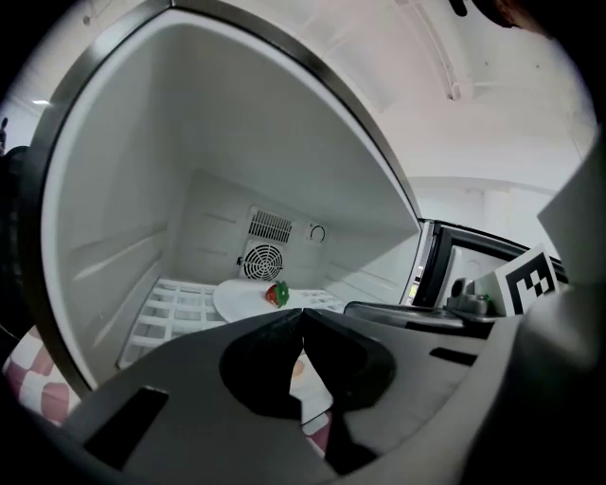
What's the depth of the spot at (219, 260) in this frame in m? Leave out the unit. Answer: 0.225
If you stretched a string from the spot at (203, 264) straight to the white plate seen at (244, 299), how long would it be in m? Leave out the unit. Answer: 0.093
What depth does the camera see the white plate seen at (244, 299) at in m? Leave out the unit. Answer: 0.207
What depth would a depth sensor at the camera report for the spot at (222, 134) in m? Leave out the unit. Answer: 0.095
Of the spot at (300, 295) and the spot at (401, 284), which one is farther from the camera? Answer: spot at (300, 295)
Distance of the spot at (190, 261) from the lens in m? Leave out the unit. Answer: 0.197
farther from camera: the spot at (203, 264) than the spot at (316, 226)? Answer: No
